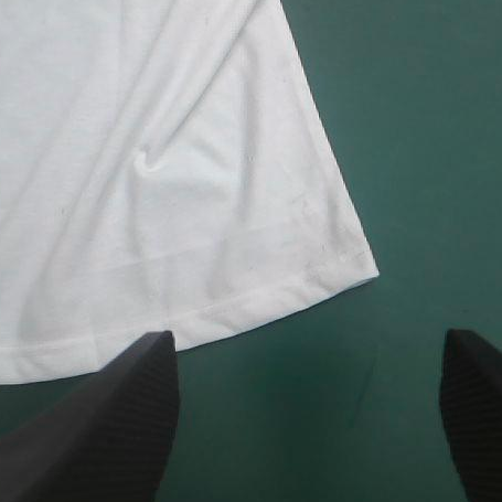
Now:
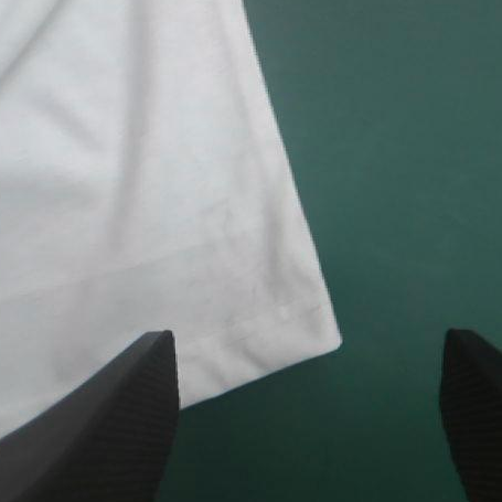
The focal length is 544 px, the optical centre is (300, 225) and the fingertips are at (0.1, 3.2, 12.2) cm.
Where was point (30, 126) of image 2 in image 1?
[191, 155]
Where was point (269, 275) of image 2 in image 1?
[331, 237]
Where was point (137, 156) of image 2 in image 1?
[250, 170]
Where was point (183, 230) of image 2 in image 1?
[279, 212]
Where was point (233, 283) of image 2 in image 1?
[310, 243]
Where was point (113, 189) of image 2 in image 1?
[237, 189]
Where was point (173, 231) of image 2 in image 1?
[273, 213]
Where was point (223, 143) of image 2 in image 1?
[299, 162]
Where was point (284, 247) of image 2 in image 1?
[340, 219]
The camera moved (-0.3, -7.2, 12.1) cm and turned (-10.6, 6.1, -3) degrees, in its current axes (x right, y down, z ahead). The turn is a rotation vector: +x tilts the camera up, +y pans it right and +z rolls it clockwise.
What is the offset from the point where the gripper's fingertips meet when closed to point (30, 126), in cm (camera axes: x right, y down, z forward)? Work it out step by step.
Match in image 1: (191, 155)
Lens distortion: small
Corrected for the turn = (191, 155) rotated by (10.6, -6.1, 3) degrees = (130, 38)
Parallax in x = 130 - 30 = 100 px
Pixels from centre = 130 - 300 = -170 px
Depth = (focal length * move right - pixels from centre * move ahead) / parallax = (544 * (-0.3) - (-170) * 12.1) / 100 = (-163.2 - (-2057)) / 100 = 1893.8 / 100 = 18.9 cm
Right of the camera = (x - centre x) * depth / focal length = (30 - 300) * 18.9 / 544 = -9.4 cm
Down from the camera = (y - centre y) * depth / focal length = (126 - 225) * 18.9 / 544 = -3.4 cm
Offset = (right, down, depth) - fingertips = (-9.4, -3.4, 18.9) - (0.1, 3.2, 12.2) = (-9.5, -6.6, 6.7) cm
Would closing now pinch that exact spot? no
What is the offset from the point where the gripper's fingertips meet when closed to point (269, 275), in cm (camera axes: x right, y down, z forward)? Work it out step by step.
Match in image 1: (331, 237)
Lens distortion: small
Corrected for the turn = (331, 237) rotated by (10.6, -6.1, 3) degrees = (275, 136)
Parallax in y = 136 - 275 = -139 px
Pixels from centre = 136 - 225 = -89 px
Depth = (focal length * move down - pixels from centre * move ahead) / parallax = (544 * (-7.2) - (-89) * 12.1) / (-139) = (-3916.8 - (-1076.9)) / (-139) = -2839.9 / (-139) = 20.4 cm
Right of the camera = (x - centre x) * depth / focal length = (269 - 300) * 20.4 / 544 = -1.2 cm
Down from the camera = (y - centre y) * depth / focal length = (275 - 225) * 20.4 / 544 = 1.9 cm
Offset = (right, down, depth) - fingertips = (-1.2, 1.9, 20.4) - (0.1, 3.2, 12.2) = (-1.3, -1.3, 8.2) cm
Would closing now pinch that exact spot? no
